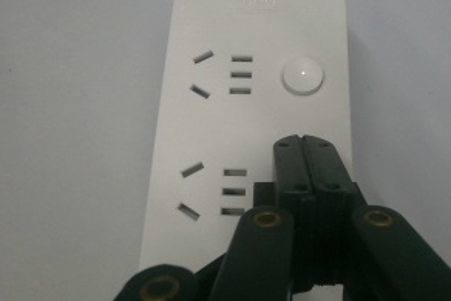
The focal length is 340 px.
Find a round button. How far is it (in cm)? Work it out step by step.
Pixel: (303, 70)
Edge pixels: (283, 76), (323, 76)
Size in pixels = 323 − 283 = 40 px
Real size ≈ 1.4 cm
Depth = focal length × real size / size in pixels = 340 × 1.4 / 40 = 11.9 cm
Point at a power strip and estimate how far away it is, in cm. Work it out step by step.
Pixel: (255, 85)
Edge pixels: (160, 112), (350, 136)
Size in pixels = √((350 − 160)² + (136 − 112)²) = 192 px
Real size ≈ 6.7 cm
Depth = focal length × real size / size in pixels = 340 × 6.7 / 192 = 11.9 cm
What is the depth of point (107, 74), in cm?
15.8
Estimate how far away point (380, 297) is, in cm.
5.7
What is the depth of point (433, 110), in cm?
15.1
